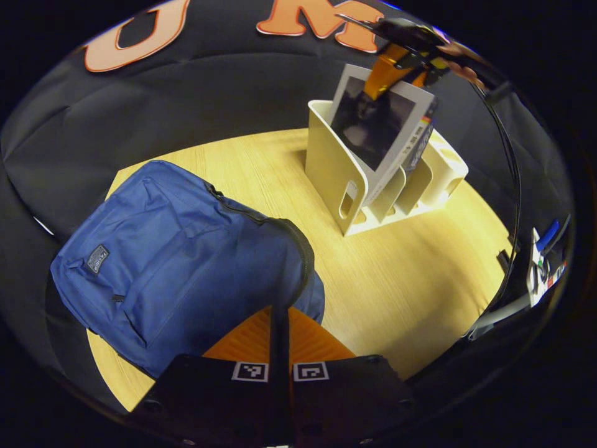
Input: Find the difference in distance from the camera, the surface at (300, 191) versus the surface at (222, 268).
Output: Taking the surface at (222, 268) as the reference, the surface at (300, 191) is farther away by 0.190 m.
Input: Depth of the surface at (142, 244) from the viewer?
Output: The distance from the camera to the surface at (142, 244) is 0.227 m.
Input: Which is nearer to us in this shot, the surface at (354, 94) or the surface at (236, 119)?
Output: Between the surface at (354, 94) and the surface at (236, 119), the lens is nearest to the surface at (354, 94).
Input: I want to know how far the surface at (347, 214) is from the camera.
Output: Judging by eye, the surface at (347, 214) is 0.328 m from the camera.
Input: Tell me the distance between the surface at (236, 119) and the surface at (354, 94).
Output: The 3D distance between the surface at (236, 119) and the surface at (354, 94) comes to 0.404 m.
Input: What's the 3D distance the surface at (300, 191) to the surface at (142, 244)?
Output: Straight-line distance, the surface at (300, 191) to the surface at (142, 244): 0.330 m.
